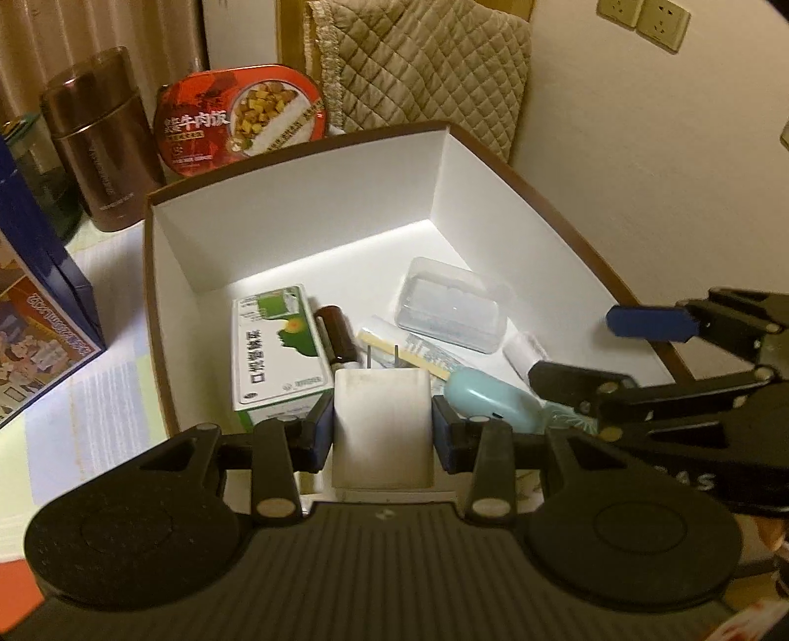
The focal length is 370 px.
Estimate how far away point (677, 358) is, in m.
0.16
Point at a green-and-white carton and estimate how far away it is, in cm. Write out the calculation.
Position in the image: (276, 345)
Edge pixels: (232, 367), (322, 345)
Apparent span = √((322 - 232)² + (367 - 345)²) = 93 px
True span ≈ 5.5 cm
Distance = focal length · true span / apparent span = 370 · 5.5 / 93 = 21.9 cm
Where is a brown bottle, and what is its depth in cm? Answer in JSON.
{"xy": [338, 336], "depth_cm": 25.8}
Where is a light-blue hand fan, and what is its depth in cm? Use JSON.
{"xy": [493, 402], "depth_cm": 22.2}
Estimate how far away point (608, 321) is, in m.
0.18
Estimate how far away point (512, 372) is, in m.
0.28
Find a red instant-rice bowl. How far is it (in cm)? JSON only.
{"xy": [242, 123], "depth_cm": 34.4}
